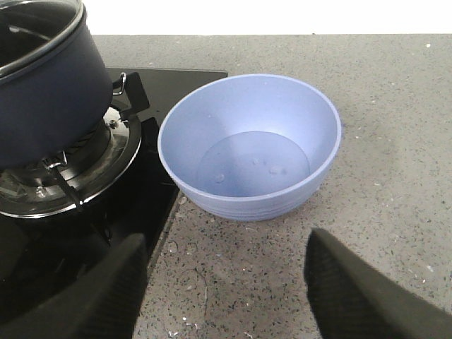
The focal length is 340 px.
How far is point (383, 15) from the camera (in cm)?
46.7
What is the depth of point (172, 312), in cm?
26.1
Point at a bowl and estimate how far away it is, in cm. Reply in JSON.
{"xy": [248, 144], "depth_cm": 34.7}
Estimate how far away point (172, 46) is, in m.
0.531
